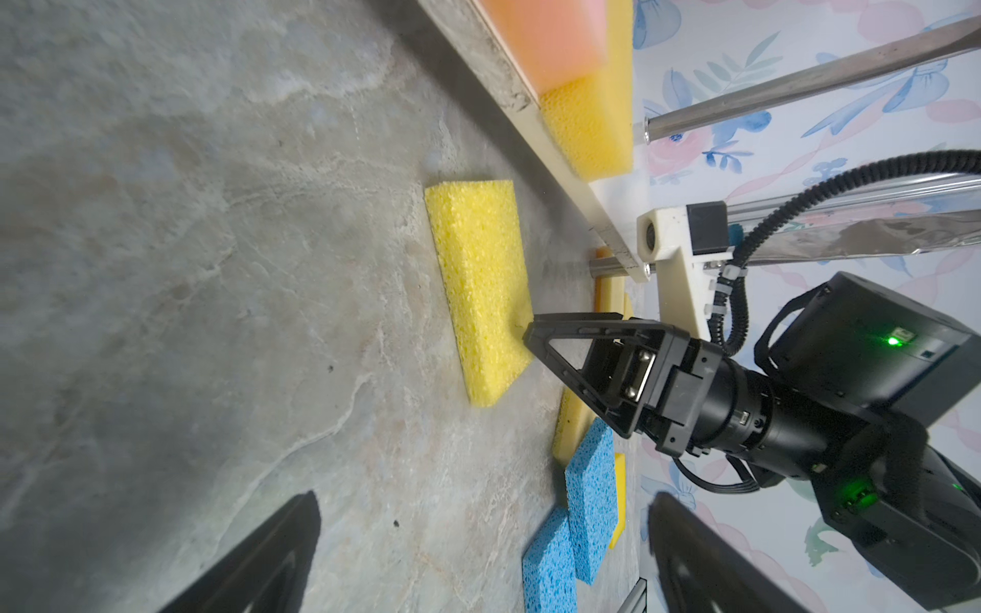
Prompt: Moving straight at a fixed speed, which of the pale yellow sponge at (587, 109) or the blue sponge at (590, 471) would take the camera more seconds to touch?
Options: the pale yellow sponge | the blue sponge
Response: the blue sponge

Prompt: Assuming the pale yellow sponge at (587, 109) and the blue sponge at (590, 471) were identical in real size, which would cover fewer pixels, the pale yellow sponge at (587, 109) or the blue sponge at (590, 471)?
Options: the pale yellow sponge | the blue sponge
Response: the blue sponge

